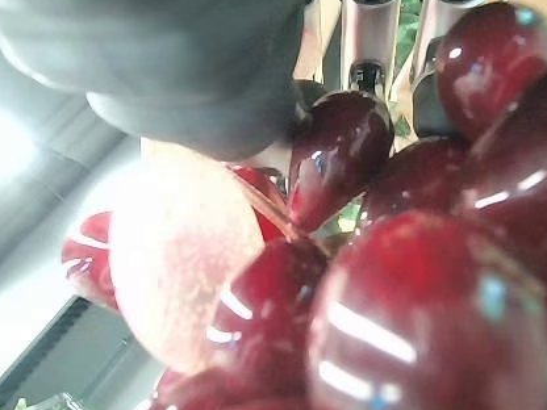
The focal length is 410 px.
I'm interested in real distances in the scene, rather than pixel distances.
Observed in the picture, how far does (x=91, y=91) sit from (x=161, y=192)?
0.03m

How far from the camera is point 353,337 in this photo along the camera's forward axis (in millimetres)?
51

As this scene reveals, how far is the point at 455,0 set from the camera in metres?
0.12

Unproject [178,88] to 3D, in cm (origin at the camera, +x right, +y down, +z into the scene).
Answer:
(-1.5, -1.8, 6.6)

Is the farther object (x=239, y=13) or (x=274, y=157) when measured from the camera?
(x=274, y=157)

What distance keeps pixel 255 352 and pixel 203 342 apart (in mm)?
27

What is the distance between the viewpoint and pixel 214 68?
0.208 ft

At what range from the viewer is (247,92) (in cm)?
7.1

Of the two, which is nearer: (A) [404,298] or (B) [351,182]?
(A) [404,298]

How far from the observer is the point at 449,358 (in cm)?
4.9

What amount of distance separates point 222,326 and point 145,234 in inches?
1.42

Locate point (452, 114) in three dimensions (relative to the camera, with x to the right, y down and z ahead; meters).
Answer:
(0.038, -0.019, 0.085)

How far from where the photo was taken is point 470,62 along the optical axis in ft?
0.26

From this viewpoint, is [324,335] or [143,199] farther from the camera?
[143,199]

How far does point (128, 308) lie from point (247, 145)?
0.04 metres

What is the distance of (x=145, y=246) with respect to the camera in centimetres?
9.1

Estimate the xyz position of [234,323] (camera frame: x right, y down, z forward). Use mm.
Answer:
(-6, 18, 63)

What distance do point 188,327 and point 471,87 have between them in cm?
7.2

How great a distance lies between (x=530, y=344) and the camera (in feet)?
0.16

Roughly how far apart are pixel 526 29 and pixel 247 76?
0.181 feet

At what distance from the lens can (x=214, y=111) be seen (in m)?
0.07
